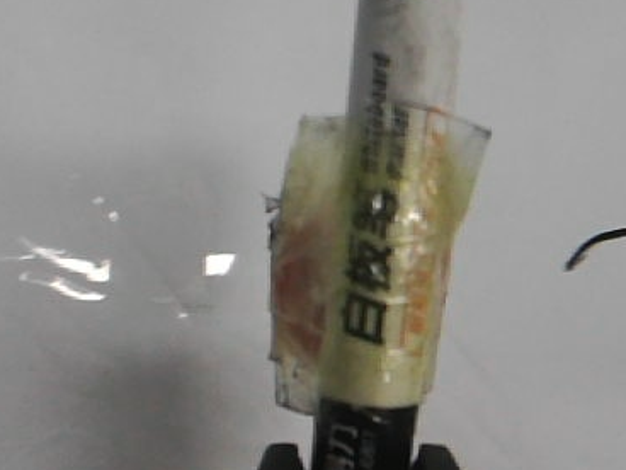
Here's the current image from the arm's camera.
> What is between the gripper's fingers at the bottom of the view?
The black end of a marker is between the gripper's fingers.
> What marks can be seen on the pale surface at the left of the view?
Bright, shiny reflections
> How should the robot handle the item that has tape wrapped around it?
Grip it gently by its solid body and avoid snagging the loose edges of the tape.
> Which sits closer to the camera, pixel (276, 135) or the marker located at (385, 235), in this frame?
the marker located at (385, 235)
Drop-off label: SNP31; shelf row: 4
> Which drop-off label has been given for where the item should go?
The drop-off label is SNP31.
